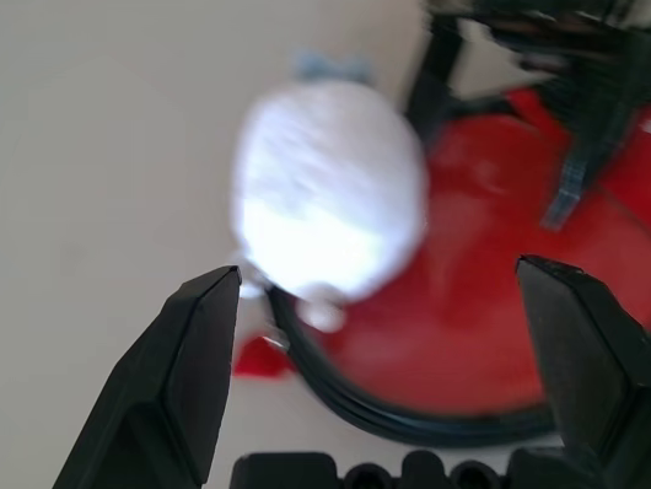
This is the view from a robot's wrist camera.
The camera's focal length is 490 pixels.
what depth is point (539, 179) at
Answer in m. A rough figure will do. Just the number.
0.23
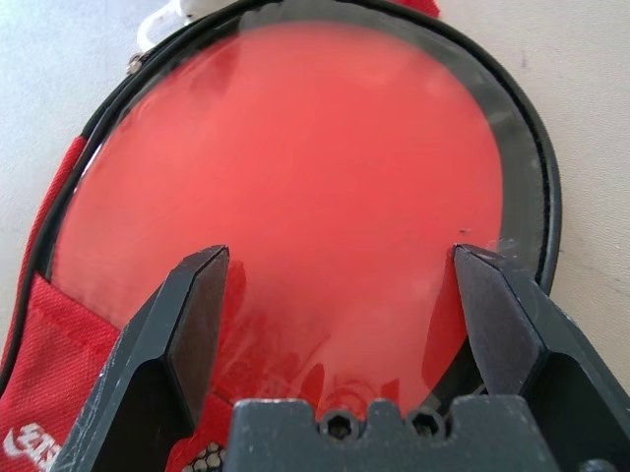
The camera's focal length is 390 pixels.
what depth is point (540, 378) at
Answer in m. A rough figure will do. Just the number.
0.08
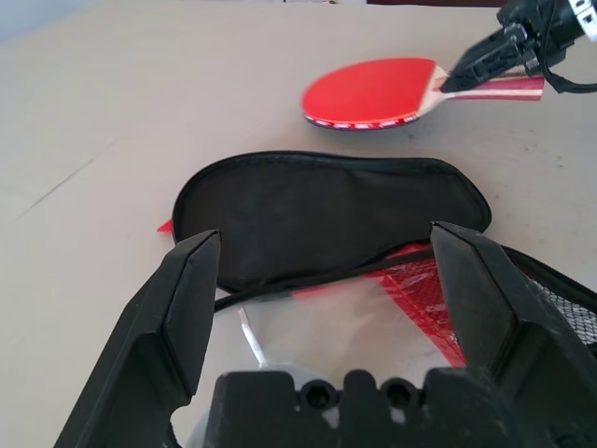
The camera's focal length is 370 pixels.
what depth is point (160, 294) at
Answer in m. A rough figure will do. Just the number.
0.08
